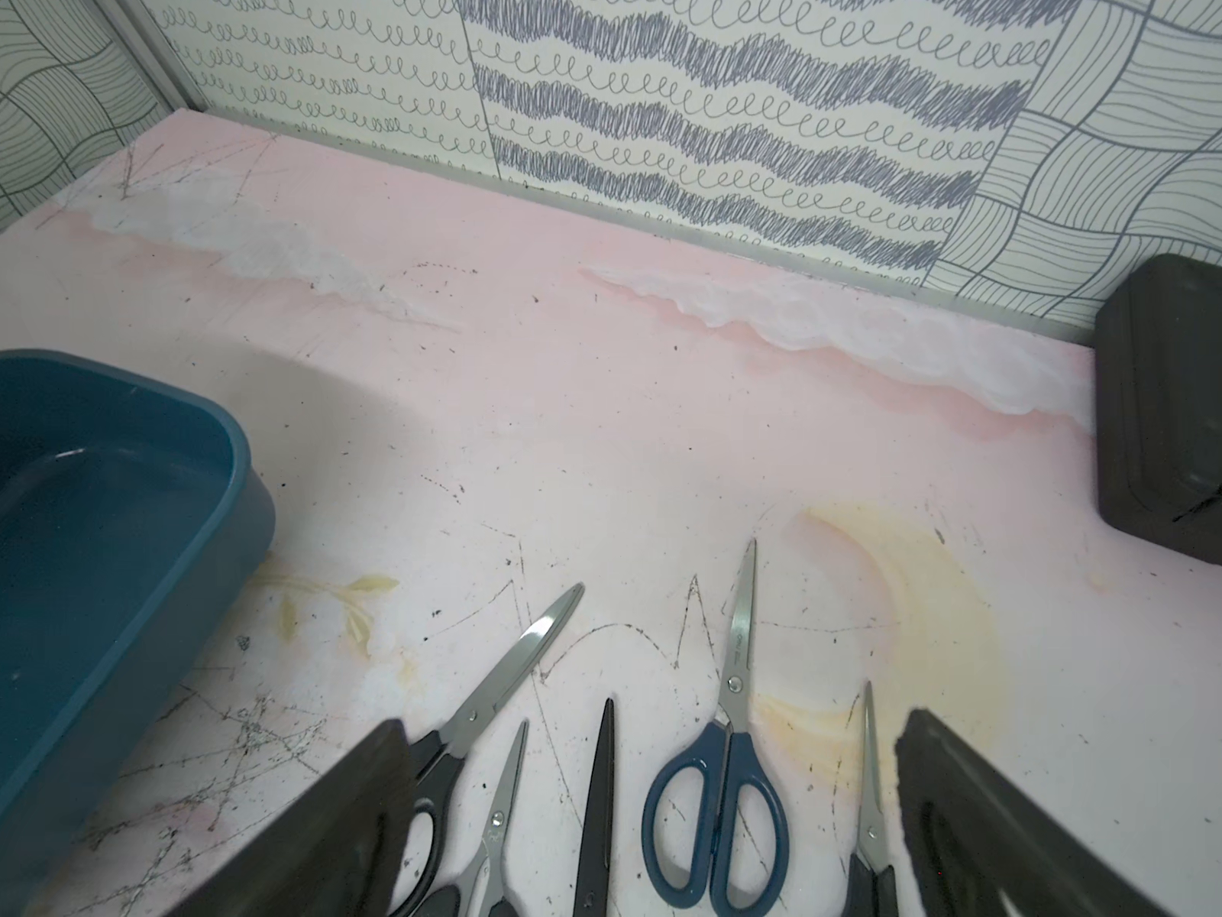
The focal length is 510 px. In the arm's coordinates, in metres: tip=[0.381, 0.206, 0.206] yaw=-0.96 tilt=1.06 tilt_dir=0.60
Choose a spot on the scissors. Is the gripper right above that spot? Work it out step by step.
Scissors: at (725, 759)
Spot straight below the gripper: (641, 792)
Error right in the picture ≈ 0.041 m
Error up in the picture ≈ 0.014 m
Picture right, in the arm's axes = (cos(yaw), sin(yaw)) = (cos(-0.96), sin(-0.96)) = (0.574, -0.819)
Picture up, in the arm's axes = (-sin(yaw), cos(yaw)) = (0.819, 0.574)
Move = error right × picture right + error up × picture up = 0.041 × (0.574, -0.819) + 0.014 × (0.819, 0.574) = (0.035, -0.026) m
New position = tip + move = (0.381, 0.206) + (0.035, -0.026) = (0.416, 0.180) m
Distance to move = √(0.035² + (-0.026)²) = 0.044 m
Lined up (within 0.02 m)? 0.044 ≥ 0.02, so no
